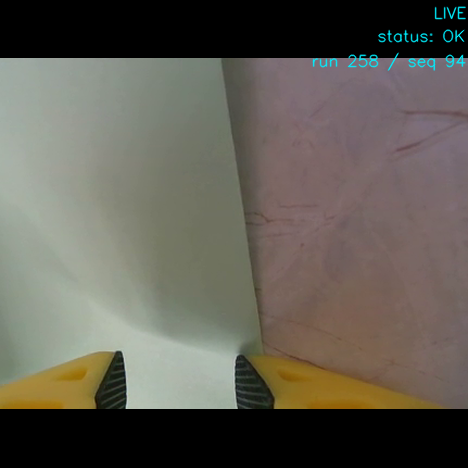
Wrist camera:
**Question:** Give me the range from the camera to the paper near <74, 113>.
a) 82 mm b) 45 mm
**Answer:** a

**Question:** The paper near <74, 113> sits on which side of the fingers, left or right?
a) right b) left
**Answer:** b

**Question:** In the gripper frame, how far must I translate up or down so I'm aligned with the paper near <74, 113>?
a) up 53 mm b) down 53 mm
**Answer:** a

